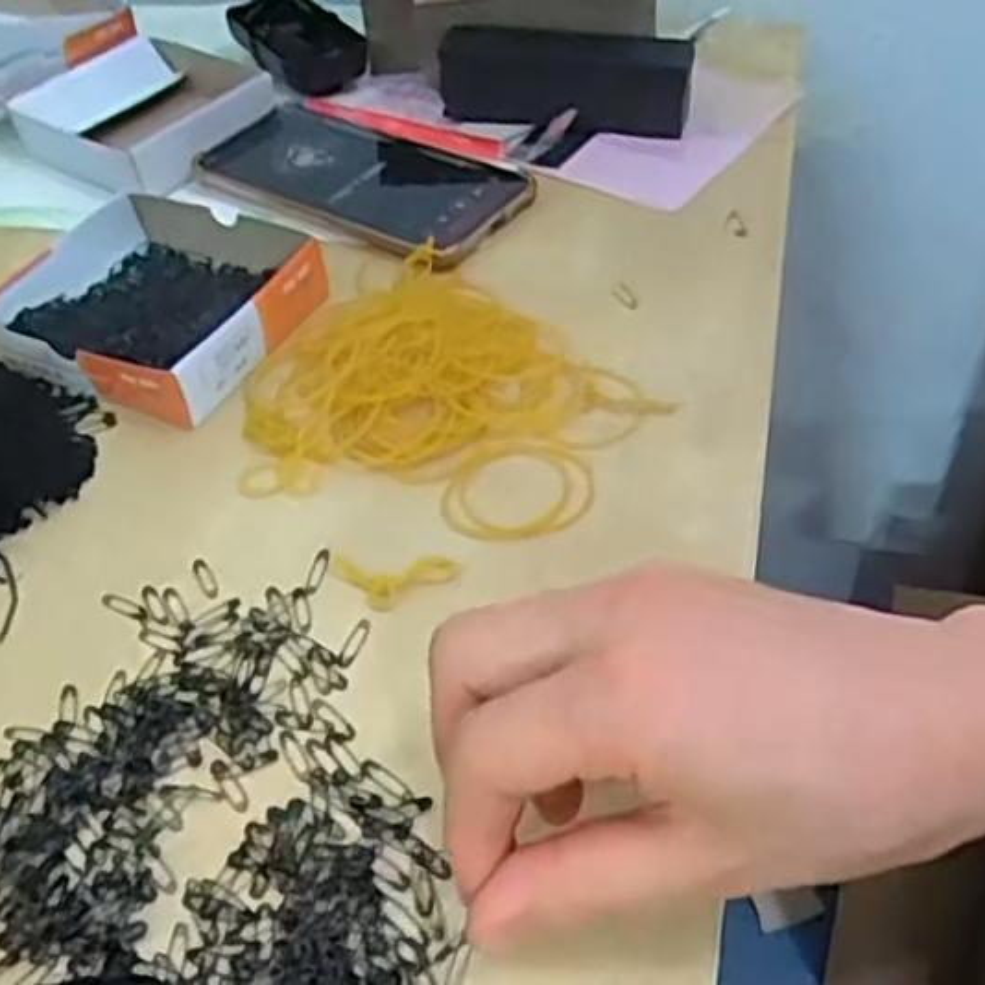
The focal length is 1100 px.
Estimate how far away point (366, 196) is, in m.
0.537
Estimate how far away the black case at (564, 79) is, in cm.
57.4
